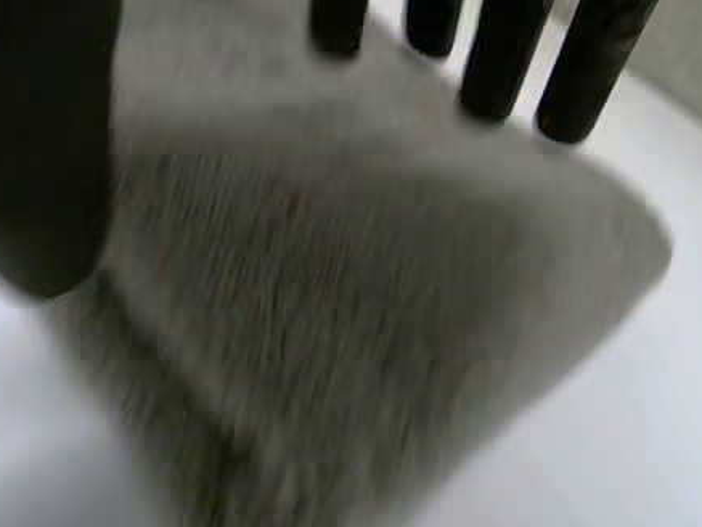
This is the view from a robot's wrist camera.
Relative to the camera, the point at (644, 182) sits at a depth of 43.1 cm.
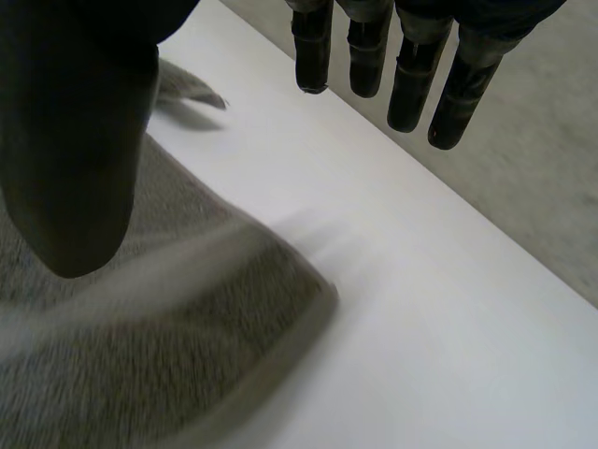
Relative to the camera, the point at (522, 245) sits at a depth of 55.3 cm.
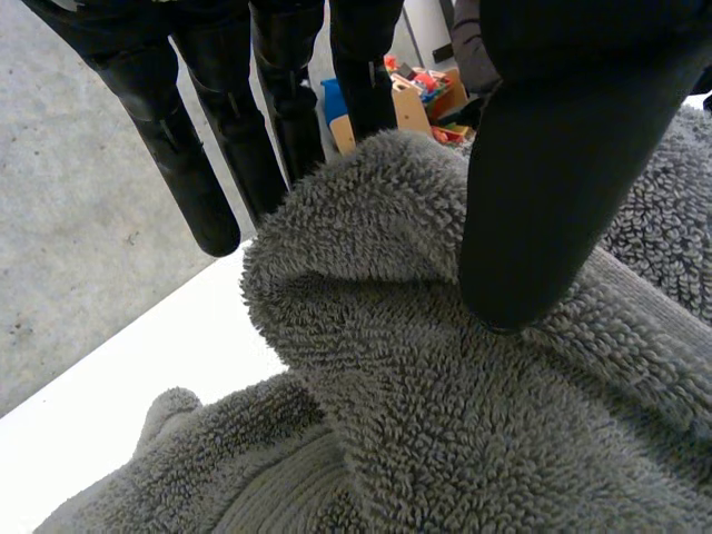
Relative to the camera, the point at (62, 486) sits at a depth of 30.1 cm.
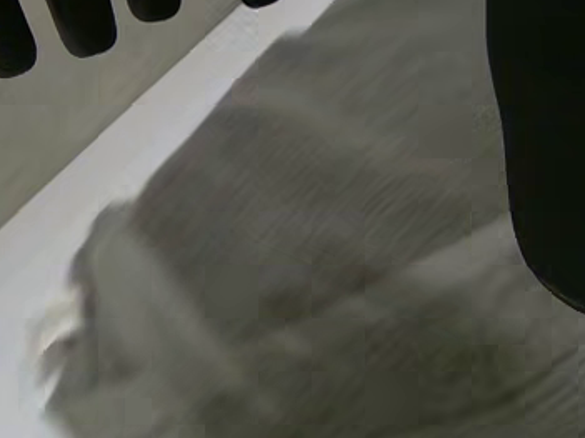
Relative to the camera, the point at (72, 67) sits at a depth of 66.1 cm.
